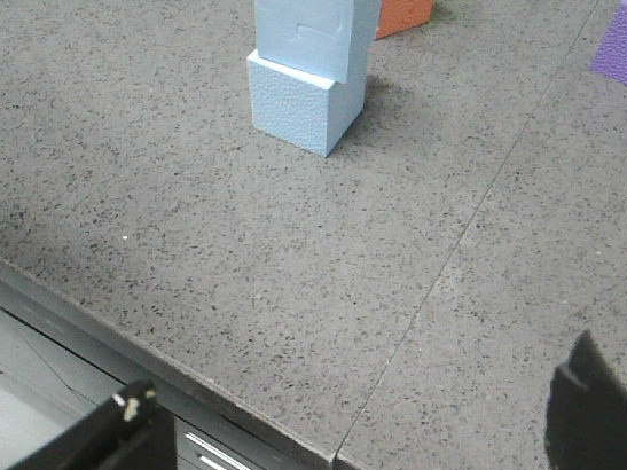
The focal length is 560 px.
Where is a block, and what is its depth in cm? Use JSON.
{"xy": [306, 109], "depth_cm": 37.0}
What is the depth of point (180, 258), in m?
0.341
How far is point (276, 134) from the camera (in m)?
0.402
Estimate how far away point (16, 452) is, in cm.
97.7
